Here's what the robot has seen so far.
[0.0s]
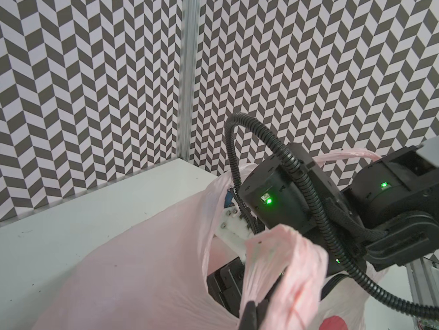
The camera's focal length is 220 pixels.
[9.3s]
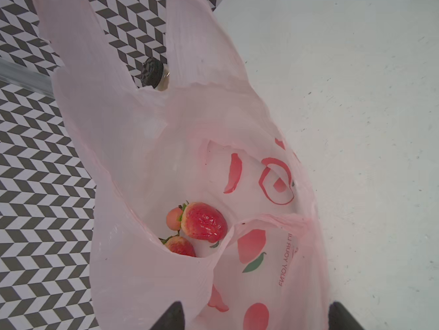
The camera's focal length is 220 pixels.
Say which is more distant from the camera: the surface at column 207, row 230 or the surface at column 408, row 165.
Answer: The surface at column 207, row 230, I'd say.
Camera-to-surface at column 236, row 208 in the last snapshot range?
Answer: I'd estimate 31.3 centimetres.
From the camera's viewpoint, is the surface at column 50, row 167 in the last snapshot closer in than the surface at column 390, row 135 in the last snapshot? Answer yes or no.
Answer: No.
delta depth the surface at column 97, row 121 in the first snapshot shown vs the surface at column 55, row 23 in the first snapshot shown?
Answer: Close to 10.1 centimetres.
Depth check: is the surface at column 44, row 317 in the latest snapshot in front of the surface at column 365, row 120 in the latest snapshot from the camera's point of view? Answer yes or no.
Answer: No.
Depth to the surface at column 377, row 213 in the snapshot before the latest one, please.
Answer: It's roughly 14.9 centimetres from the lens.
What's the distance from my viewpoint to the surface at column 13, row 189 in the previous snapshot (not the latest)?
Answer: Close to 43.1 centimetres.
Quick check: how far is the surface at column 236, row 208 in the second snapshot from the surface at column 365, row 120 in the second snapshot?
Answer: My estimate is 19.0 centimetres.
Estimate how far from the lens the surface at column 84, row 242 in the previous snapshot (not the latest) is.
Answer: I'd estimate 40.6 centimetres.
